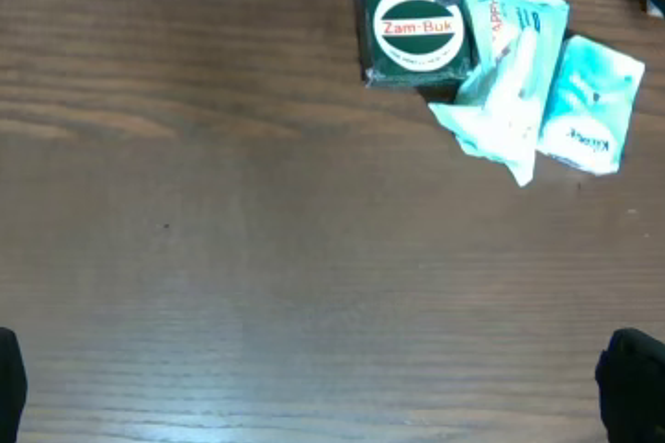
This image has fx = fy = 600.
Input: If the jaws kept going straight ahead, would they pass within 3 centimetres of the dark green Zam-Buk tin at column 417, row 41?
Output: nope
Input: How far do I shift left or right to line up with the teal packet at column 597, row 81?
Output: 17.9 centimetres right
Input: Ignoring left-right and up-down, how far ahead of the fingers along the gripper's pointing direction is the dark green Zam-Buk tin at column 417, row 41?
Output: 28.4 centimetres
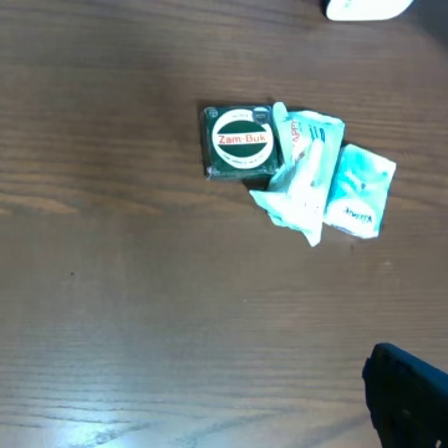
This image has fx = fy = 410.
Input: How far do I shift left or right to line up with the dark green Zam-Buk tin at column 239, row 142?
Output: 6.6 centimetres right
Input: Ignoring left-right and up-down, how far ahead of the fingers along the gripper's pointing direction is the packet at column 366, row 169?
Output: 27.9 centimetres
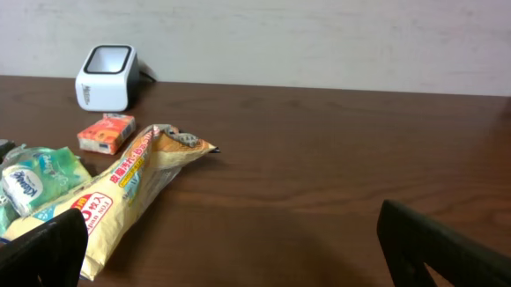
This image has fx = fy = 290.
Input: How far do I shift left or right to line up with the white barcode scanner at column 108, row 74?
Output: 20.0 centimetres left
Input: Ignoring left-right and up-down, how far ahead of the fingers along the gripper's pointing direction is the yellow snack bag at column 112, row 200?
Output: 11.4 centimetres
